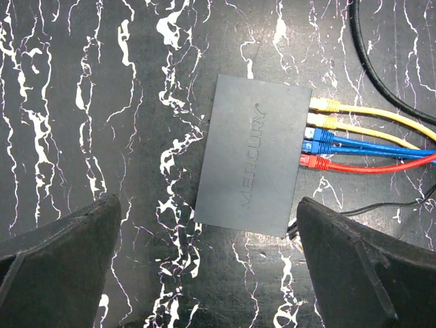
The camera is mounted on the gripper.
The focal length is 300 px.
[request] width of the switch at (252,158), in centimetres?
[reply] 9.9 cm
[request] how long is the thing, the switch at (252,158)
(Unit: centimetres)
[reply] 15.6 cm
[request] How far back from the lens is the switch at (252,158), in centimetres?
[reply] 30.8 cm
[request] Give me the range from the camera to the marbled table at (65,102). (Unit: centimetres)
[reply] 34.3 cm
